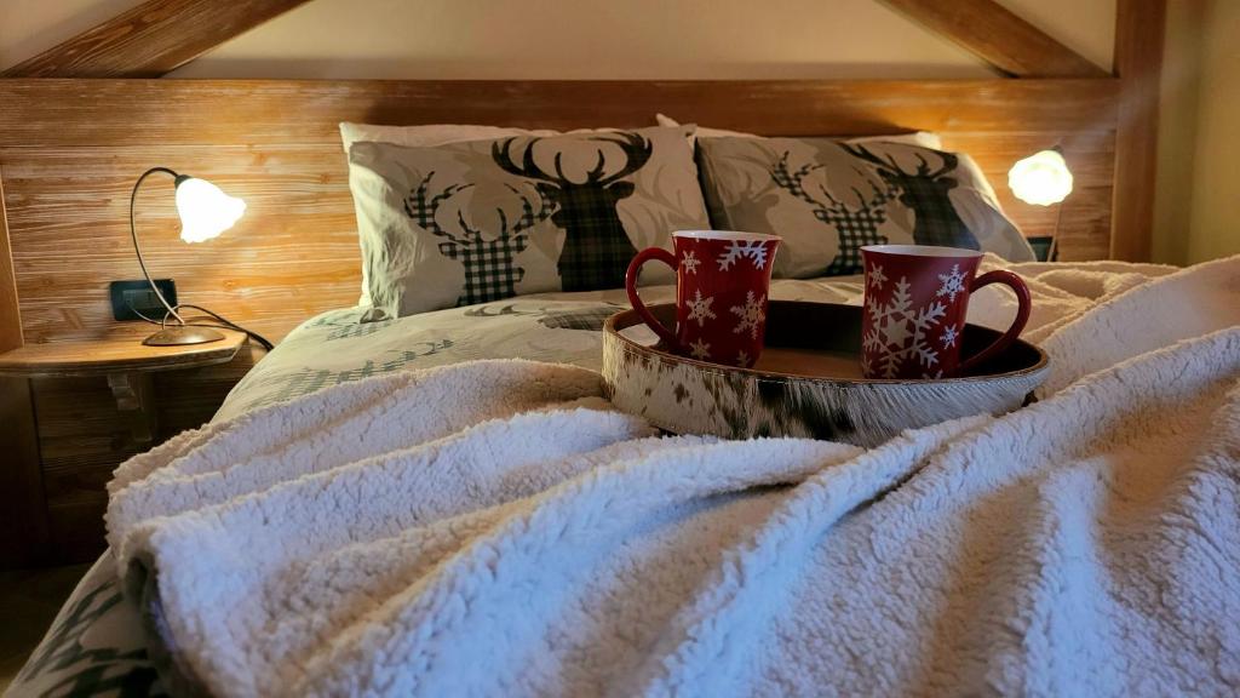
Query: Which is closer to the camera if you compare the point at [677, 471] and the table lamp at [195, 228]?
Result: The point at [677, 471].
Query: The point at [607, 224] — depth?
Result: Around 6.3 feet.
Query: From this vantage point, how far off is the serving tray?
Result: Around 3.2 feet.
